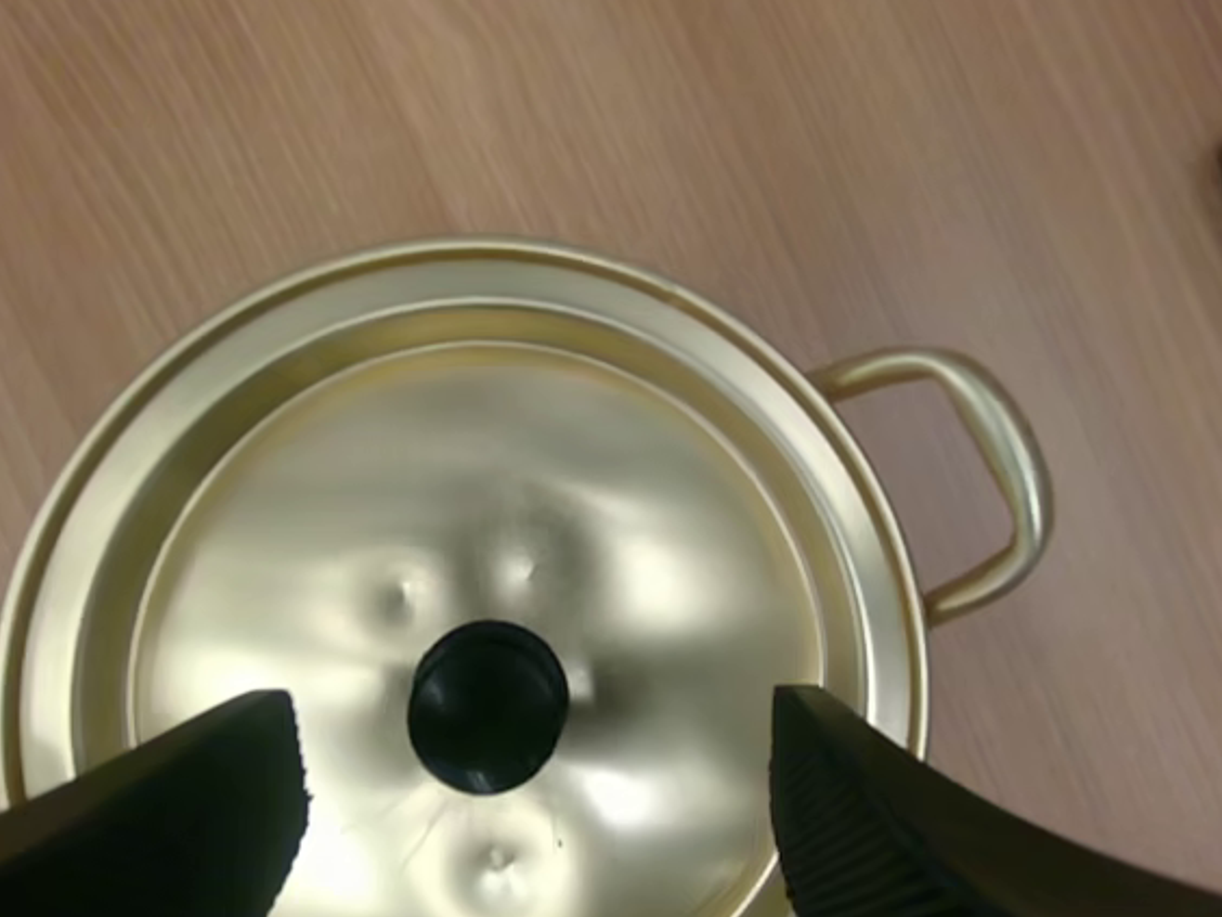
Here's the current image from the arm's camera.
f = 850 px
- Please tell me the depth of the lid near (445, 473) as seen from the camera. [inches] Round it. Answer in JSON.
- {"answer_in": 7}
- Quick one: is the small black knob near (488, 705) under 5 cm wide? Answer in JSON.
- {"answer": true}
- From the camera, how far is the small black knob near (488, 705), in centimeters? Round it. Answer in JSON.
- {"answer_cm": 13}
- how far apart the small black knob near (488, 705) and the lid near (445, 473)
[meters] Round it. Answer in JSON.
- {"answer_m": 0.05}
